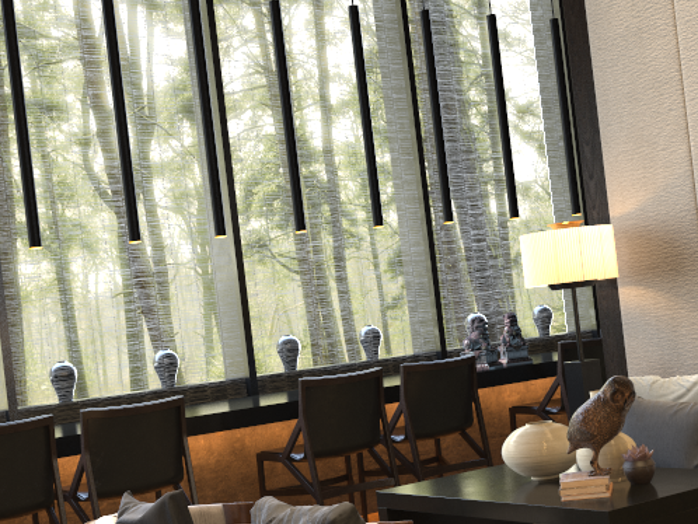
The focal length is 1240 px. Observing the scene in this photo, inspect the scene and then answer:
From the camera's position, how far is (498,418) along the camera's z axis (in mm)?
7322

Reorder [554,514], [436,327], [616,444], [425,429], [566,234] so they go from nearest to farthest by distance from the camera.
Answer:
[554,514] → [616,444] → [566,234] → [425,429] → [436,327]

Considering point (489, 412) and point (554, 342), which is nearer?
point (489, 412)

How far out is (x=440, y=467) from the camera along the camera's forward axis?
613 centimetres

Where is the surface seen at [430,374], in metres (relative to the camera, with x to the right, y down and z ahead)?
(0.41, 0.56, 6.12)

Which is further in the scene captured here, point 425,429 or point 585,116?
point 425,429

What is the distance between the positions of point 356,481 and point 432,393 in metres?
0.90

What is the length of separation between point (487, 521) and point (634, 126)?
5.95 feet

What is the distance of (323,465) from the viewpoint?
666cm

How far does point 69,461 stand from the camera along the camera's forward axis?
595 centimetres

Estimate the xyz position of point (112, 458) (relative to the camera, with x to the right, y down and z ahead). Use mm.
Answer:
(-989, 830, 5282)

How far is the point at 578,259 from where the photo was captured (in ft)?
15.5

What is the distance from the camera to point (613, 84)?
197 inches

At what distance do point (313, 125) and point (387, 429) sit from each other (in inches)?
116

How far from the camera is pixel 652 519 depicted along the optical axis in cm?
304

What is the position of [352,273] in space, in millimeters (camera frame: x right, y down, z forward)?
(27, 82, 8383)

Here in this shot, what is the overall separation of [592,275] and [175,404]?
189cm

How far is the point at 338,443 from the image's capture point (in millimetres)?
5882

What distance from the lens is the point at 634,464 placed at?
3.30 metres

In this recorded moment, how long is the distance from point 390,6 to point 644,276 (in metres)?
4.43

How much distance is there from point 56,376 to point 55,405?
0.59 ft

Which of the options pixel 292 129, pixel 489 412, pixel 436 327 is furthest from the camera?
pixel 436 327

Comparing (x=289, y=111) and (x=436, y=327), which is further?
(x=436, y=327)
